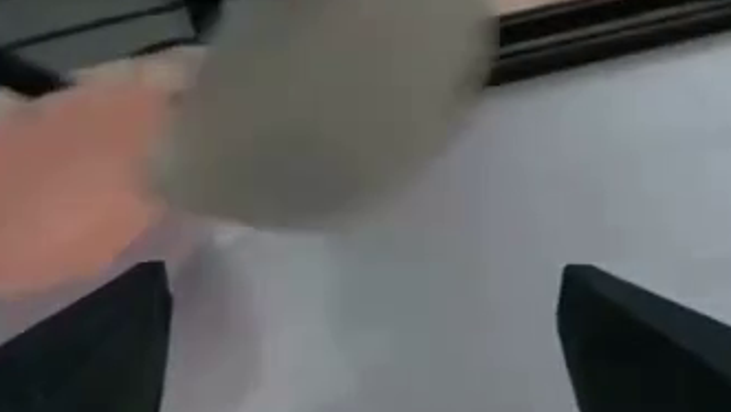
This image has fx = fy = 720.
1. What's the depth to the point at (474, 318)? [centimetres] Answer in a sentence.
In this image, the depth of the point at (474, 318) is roughly 41.6 centimetres.
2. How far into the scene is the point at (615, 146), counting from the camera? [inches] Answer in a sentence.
The distance between the lens and the point at (615, 146) is 20.0 inches.
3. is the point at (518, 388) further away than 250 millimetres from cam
Yes
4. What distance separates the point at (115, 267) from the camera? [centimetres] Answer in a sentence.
The distance between the lens and the point at (115, 267) is 37.3 centimetres.
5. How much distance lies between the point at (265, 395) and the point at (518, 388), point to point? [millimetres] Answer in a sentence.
The vector from the point at (265, 395) to the point at (518, 388) has a length of 133 millimetres.
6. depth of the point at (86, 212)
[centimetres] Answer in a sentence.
In this image, the depth of the point at (86, 212) is roughly 44.6 centimetres.
